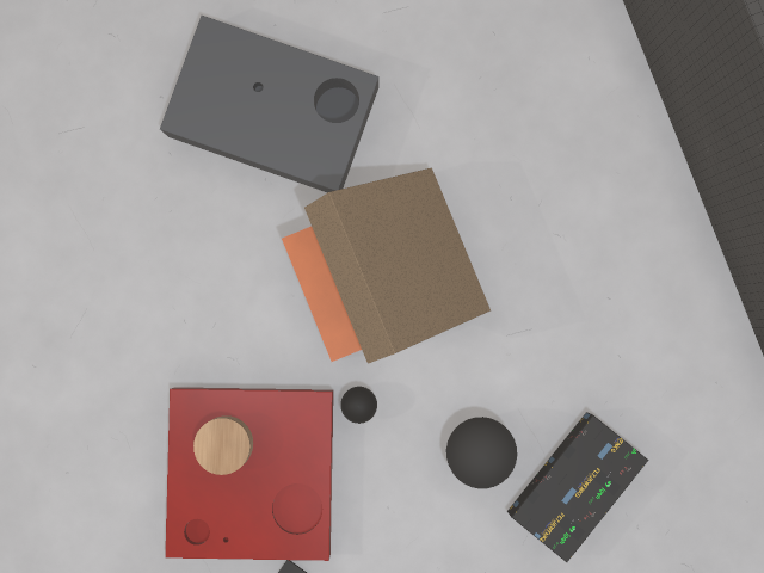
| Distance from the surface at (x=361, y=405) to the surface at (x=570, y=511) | 22.2cm |
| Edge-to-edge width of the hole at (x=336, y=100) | 4.4cm |
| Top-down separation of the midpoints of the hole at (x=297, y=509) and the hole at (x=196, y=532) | 9.8cm |
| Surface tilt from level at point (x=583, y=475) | 0 deg |
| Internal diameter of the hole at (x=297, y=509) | 4.8cm |
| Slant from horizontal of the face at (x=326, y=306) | 0 deg |
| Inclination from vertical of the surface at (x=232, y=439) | 90 deg |
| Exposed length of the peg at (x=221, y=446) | 2.2cm |
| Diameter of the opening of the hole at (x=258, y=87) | 1.0cm |
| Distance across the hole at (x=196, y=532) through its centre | 2.5cm |
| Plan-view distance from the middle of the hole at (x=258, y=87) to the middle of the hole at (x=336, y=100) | 7.6cm |
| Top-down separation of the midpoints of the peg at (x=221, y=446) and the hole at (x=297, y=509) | 9.2cm |
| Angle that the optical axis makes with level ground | 87 deg |
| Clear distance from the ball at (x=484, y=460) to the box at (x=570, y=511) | 2.7cm |
